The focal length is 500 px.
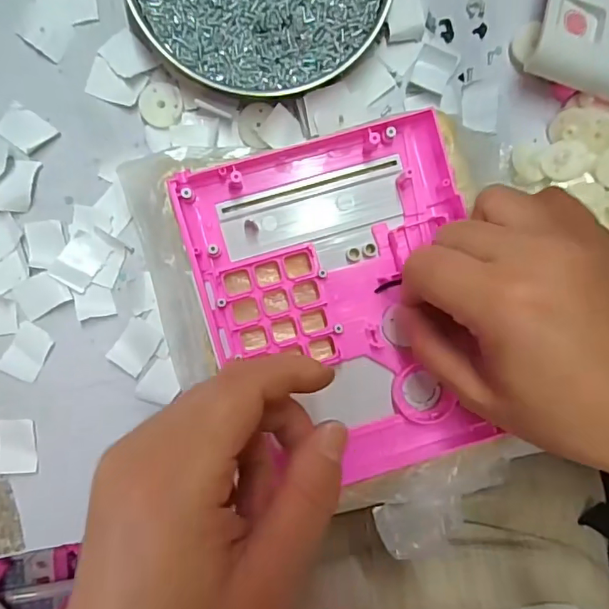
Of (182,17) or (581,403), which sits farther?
(182,17)

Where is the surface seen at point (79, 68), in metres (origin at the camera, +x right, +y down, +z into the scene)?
(-0.120, -0.126, 0.266)

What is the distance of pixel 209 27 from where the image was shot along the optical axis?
0.859 feet

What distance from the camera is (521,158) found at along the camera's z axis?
280 millimetres

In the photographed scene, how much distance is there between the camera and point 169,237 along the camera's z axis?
0.239 meters

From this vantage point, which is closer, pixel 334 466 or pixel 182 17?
pixel 334 466

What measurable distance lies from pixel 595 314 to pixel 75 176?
255 millimetres

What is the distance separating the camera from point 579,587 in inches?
13.85

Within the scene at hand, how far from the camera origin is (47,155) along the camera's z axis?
268mm

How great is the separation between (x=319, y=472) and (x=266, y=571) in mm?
34

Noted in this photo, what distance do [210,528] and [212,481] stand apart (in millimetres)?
14

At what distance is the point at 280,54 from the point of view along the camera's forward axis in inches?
10.38

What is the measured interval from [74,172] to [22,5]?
89 millimetres

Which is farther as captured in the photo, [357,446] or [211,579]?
[357,446]

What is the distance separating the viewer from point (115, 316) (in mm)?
274

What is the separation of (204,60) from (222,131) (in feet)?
0.118

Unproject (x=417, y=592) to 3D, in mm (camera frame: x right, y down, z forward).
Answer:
(71, 180, 313)

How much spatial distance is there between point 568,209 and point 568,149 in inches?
3.54

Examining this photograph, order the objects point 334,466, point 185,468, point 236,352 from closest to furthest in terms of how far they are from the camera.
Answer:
1. point 185,468
2. point 334,466
3. point 236,352

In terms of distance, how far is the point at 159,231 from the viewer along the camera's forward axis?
23.9cm

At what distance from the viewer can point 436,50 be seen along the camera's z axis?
10.89 inches

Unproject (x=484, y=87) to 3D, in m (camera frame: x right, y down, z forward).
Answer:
(0.102, -0.123, 0.283)

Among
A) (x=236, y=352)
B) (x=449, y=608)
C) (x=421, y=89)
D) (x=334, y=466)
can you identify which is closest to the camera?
(x=334, y=466)
